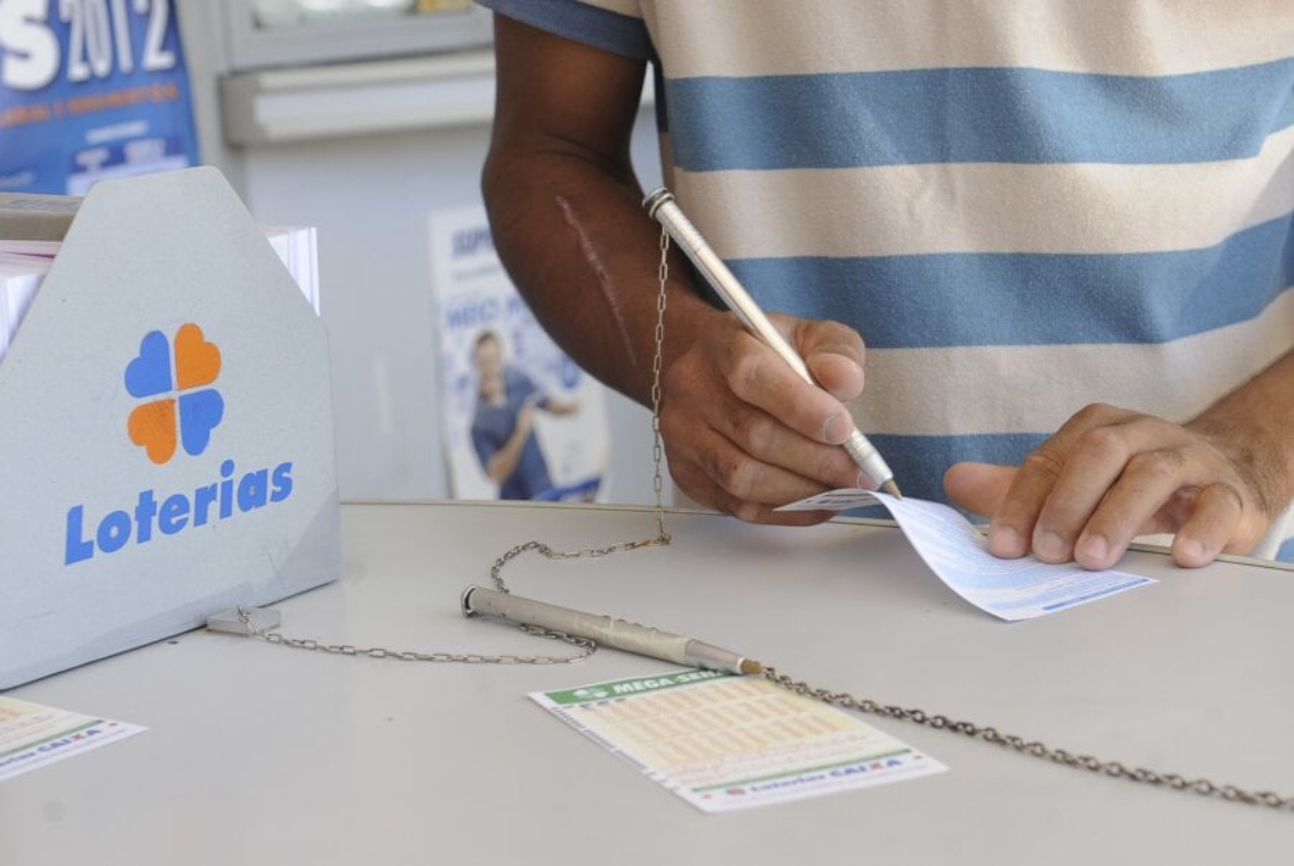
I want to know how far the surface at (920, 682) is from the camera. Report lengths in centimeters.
94.2
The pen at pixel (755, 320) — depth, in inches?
43.1
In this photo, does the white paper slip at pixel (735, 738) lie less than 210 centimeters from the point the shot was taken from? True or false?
True.
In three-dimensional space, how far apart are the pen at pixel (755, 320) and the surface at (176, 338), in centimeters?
23.7
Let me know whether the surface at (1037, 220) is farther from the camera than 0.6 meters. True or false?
True.
